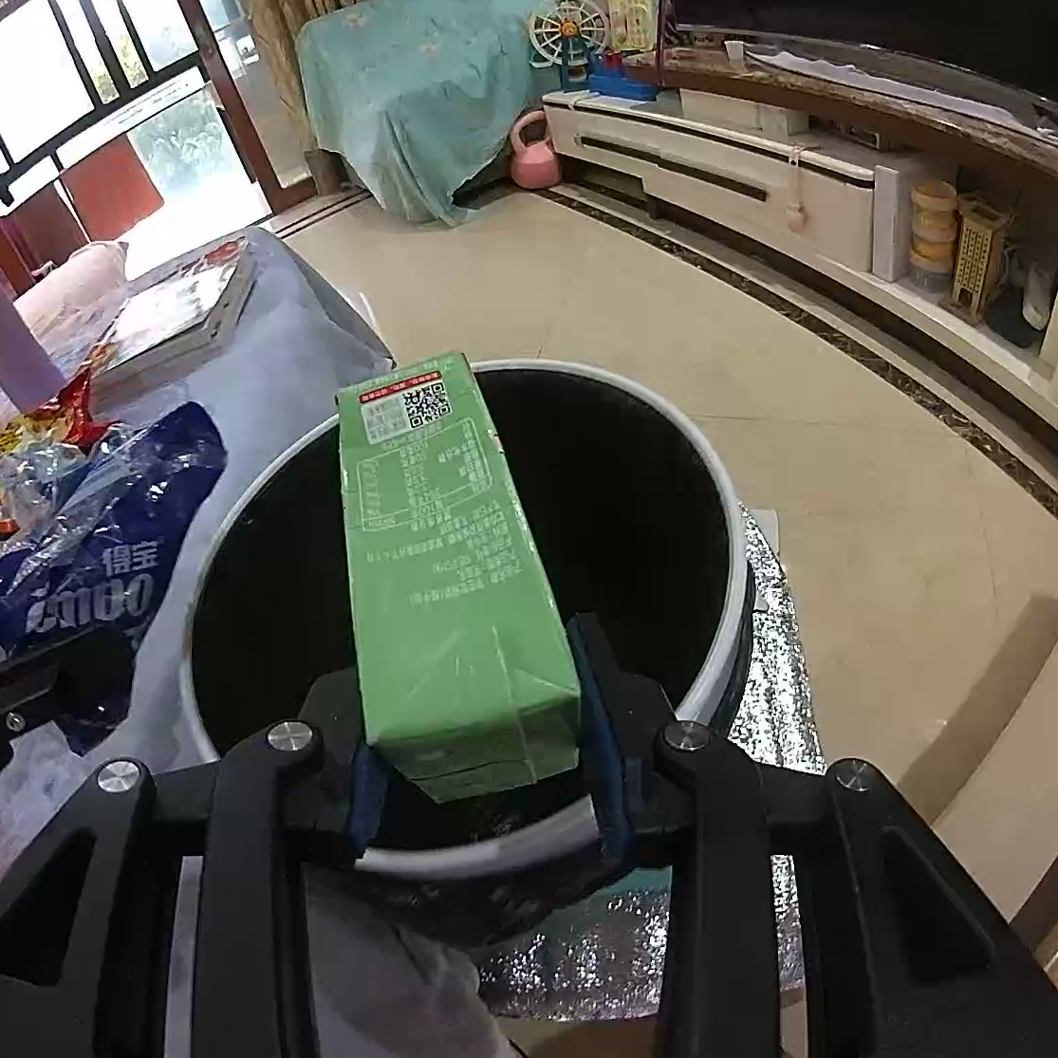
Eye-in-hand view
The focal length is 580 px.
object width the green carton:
3.5 cm
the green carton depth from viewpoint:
9.2 cm
